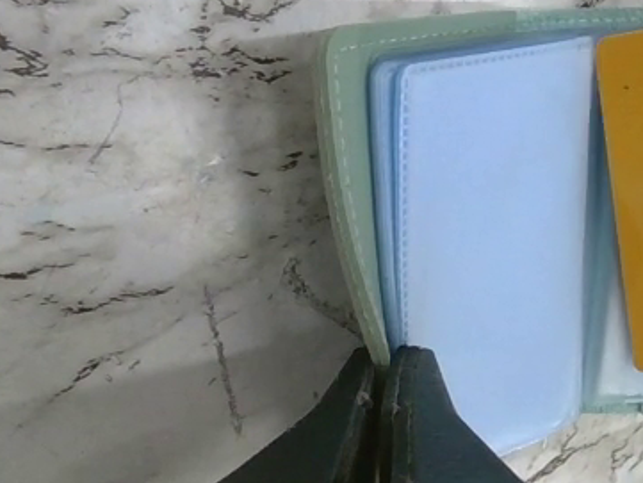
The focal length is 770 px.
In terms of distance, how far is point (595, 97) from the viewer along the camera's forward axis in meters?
0.157

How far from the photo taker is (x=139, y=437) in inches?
5.58

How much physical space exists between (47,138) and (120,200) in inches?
0.57

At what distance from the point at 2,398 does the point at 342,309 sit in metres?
0.063

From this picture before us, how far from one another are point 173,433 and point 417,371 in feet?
0.161

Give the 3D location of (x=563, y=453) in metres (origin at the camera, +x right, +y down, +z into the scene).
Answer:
(0.068, 0.059, 0.207)

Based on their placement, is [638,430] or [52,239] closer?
[52,239]

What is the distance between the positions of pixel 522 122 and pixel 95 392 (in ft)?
0.303

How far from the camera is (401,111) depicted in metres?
0.132

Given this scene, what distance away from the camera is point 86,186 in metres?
0.127

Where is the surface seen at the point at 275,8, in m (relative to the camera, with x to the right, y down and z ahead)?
(-0.007, -0.040, 0.135)

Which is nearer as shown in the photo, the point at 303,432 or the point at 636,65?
the point at 303,432

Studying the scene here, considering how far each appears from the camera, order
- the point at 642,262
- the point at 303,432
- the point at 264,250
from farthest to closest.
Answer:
the point at 642,262
the point at 264,250
the point at 303,432

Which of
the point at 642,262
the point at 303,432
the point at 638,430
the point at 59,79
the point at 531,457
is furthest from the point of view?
the point at 638,430

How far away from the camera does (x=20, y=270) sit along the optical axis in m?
0.125

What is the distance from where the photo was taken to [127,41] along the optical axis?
12.5 cm

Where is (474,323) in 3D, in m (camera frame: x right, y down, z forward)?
(0.031, 0.017, 0.153)

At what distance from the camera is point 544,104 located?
150 mm

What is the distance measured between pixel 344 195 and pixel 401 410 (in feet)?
0.137

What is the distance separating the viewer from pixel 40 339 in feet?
0.423

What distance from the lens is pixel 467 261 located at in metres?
0.149
